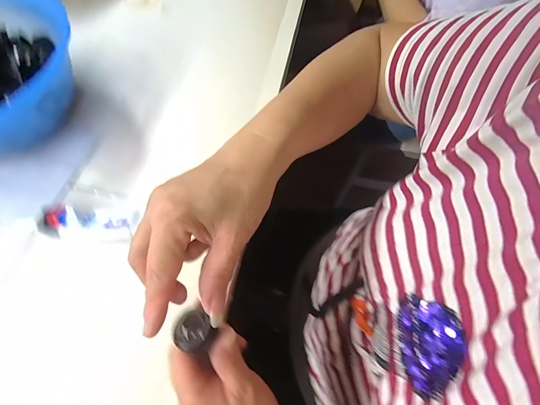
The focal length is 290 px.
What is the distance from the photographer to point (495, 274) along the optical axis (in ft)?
0.613

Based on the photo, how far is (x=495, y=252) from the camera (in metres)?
0.190

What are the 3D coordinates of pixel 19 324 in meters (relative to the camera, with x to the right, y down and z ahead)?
(-0.253, 0.124, 0.291)

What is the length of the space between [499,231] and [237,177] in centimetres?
17.6

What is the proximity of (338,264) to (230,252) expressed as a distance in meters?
0.213

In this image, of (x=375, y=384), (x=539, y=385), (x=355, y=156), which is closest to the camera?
(x=539, y=385)

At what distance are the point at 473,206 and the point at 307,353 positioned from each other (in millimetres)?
269

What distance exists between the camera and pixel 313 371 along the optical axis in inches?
14.36

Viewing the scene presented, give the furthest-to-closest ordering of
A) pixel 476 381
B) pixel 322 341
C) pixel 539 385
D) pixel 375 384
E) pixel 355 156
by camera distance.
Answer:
pixel 355 156
pixel 322 341
pixel 375 384
pixel 476 381
pixel 539 385

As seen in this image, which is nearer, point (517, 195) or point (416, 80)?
point (517, 195)

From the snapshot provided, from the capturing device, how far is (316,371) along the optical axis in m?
0.359

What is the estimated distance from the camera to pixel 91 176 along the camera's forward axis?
34.6 cm

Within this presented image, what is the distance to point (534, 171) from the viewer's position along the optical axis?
17.9cm

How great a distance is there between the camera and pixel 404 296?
0.241 m

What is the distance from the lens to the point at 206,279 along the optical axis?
18.4 centimetres

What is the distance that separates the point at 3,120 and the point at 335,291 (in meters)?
0.428

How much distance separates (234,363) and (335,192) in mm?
880

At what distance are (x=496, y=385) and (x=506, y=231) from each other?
93 millimetres

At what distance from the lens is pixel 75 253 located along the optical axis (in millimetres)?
307

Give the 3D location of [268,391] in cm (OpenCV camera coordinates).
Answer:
(-0.1, 15.0, 22.9)

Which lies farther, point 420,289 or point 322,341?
point 322,341

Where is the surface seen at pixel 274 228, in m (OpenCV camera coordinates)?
(0.009, 0.056, 0.620)

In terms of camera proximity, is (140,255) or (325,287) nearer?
(140,255)
